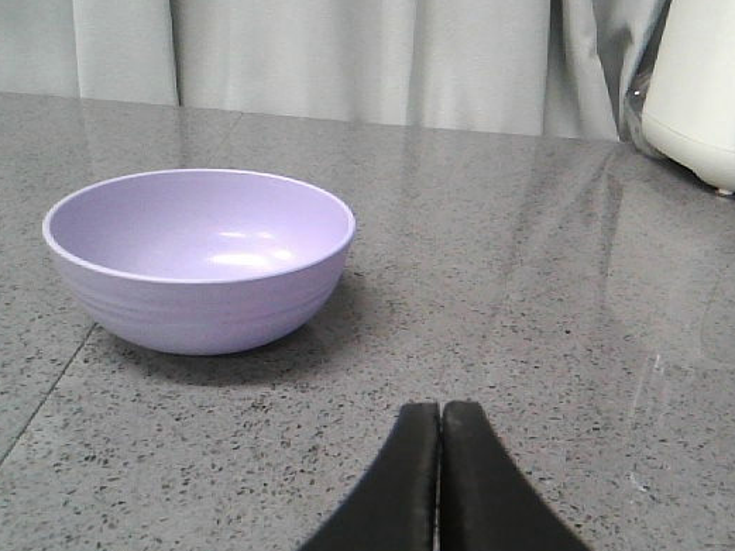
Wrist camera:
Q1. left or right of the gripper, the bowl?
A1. Left.

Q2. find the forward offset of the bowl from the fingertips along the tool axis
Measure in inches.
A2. 10.0 inches.

